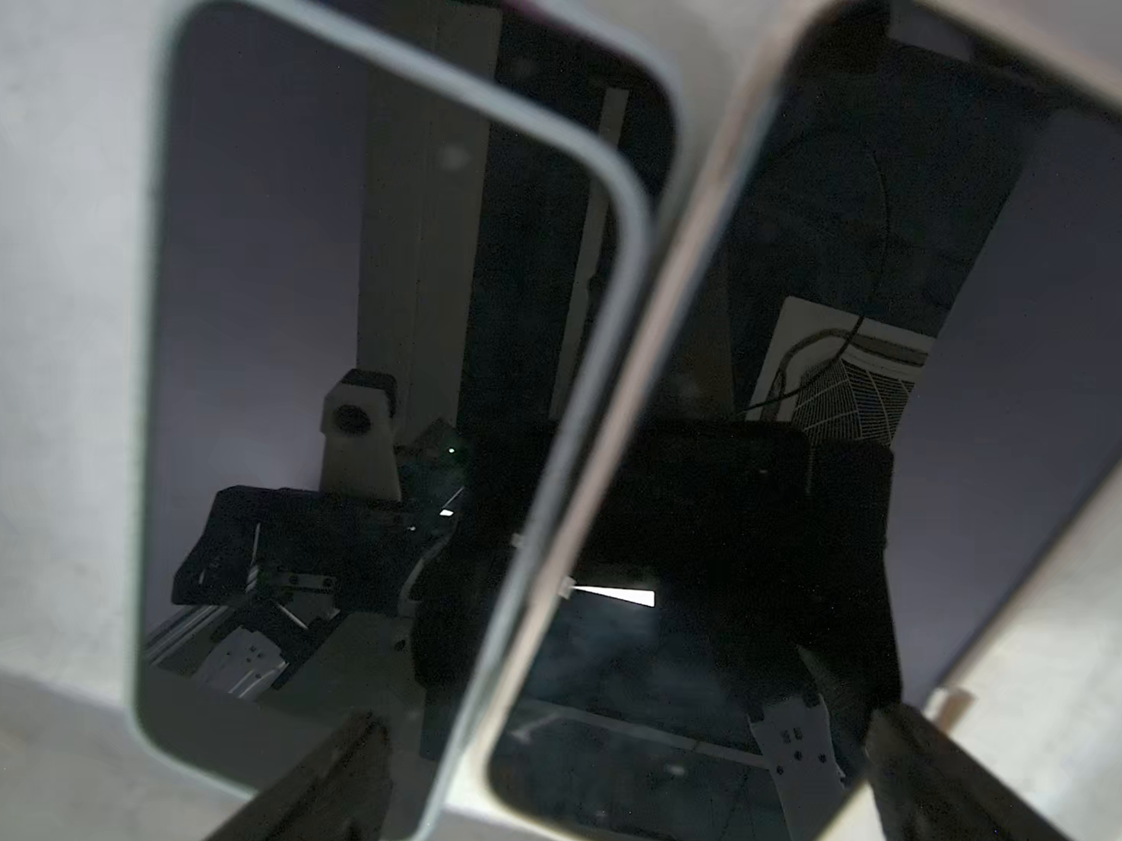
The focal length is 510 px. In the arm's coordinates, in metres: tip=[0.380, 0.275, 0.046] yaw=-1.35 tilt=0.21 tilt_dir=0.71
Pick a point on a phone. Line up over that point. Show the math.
Phone: pixel (961, 263)
Where the gripper would land: (640, 646)
Error right in the image ~ 0.053 m
Error up in the image ~ 0.079 m
Image right, in the arm's axes = (cos(yaw), sin(yaw)) = (cos(-1.35), sin(-1.35)) = (0.219, -0.976)
Image up, in the arm's axes = (-sin(yaw), cos(yaw)) = (0.976, 0.219)
Move = error right * image right + error up * image up = 0.053 * (0.219, -0.976) + 0.079 * (0.976, 0.219) = (0.089, -0.034) m
Target = tip + move = (0.380, 0.275) + (0.089, -0.034) = (0.469, 0.241) m
Distance to move = sqrt(0.089**2 + (-0.034)**2) = 0.095 m
Lined up to begin with (within 0.02 m)? 0.095 >= 0.02, so no
